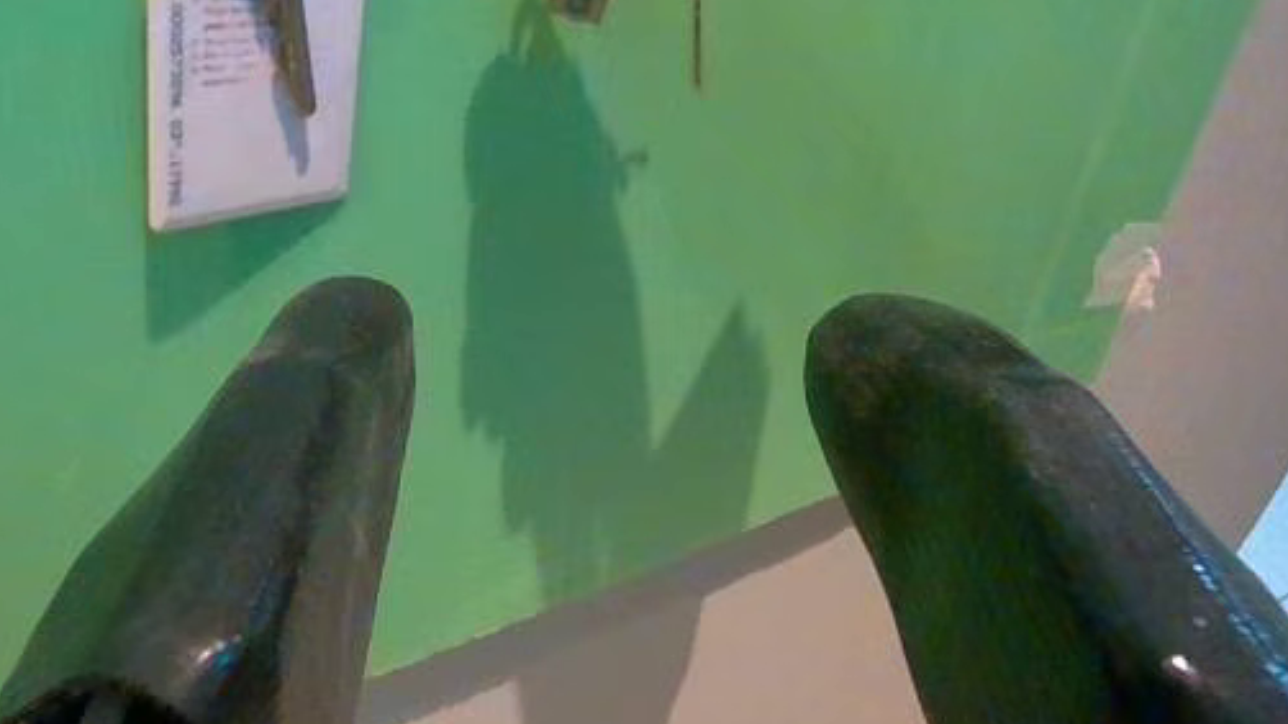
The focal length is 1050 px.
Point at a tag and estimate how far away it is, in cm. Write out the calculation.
Position in the image: (232, 147)
Edge pixels: (147, 39), (360, 39)
Span in the image = 360 - 147 = 213 px
Physical span ≈ 4.7 cm
Depth = focal length × physical span / span in the image = 1050 × 4.7 / 213 = 23.2 cm
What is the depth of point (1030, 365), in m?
0.083
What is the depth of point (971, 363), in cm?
8.3
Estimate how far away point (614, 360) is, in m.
0.343
